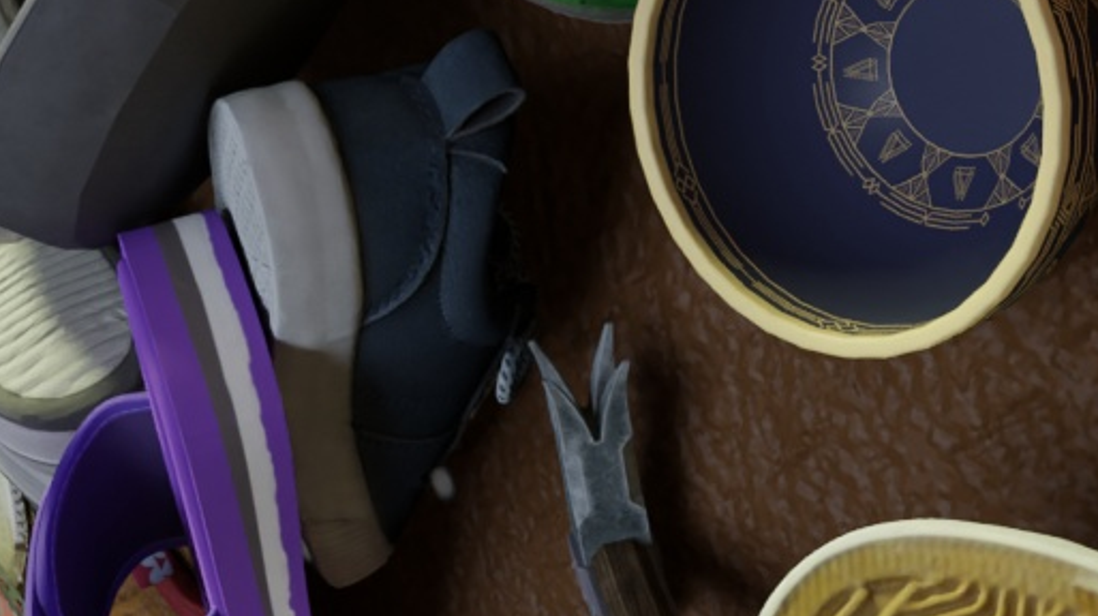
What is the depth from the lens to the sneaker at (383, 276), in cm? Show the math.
Edge pixels: (246, 90), (373, 574)
Physical size parallel to the image plane ≈ 14.9 cm
Apparent size = √((373 - 246)² + (574 - 90)²) = 500 px
Focal length ≈ 1960 px
Depth = focal length × physical size / apparent size = 1960 × 14.9 / 500 = 58.4 cm
